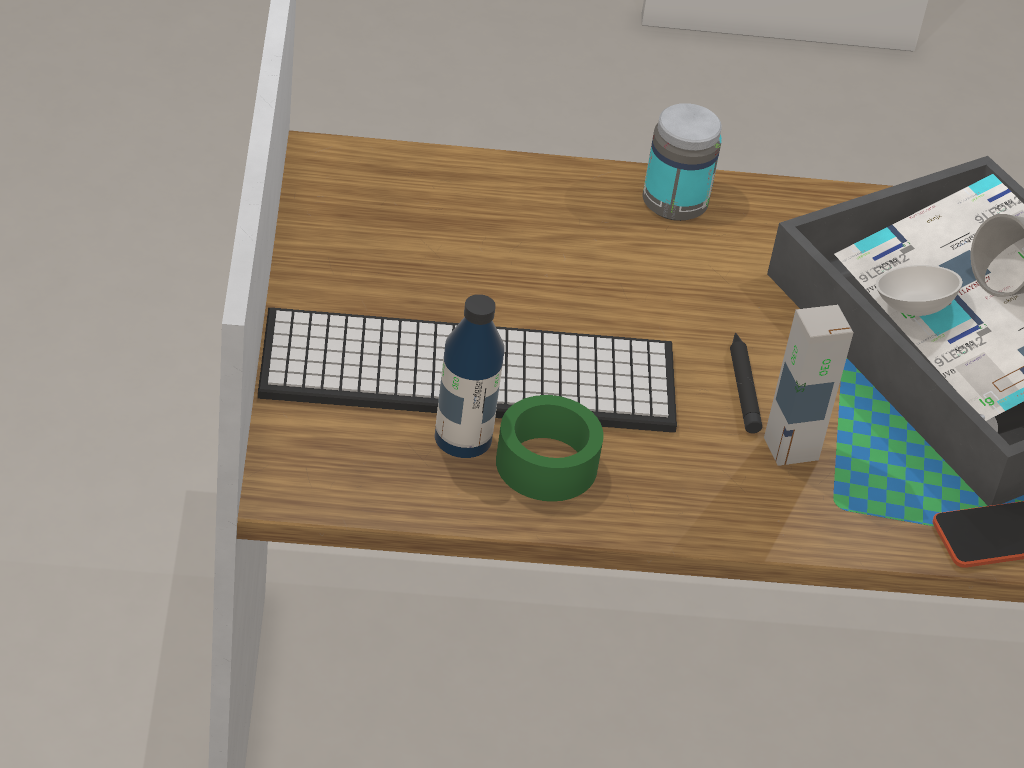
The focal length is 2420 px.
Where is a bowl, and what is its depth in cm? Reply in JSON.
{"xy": [919, 288], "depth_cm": 263.9}
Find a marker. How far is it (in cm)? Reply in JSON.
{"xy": [745, 385], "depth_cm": 255.4}
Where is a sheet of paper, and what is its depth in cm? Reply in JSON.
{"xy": [975, 317], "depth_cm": 260.3}
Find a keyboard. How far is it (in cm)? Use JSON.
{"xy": [414, 367], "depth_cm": 252.7}
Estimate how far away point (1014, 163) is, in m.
4.32
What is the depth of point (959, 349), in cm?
257.8
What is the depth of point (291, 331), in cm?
254.7
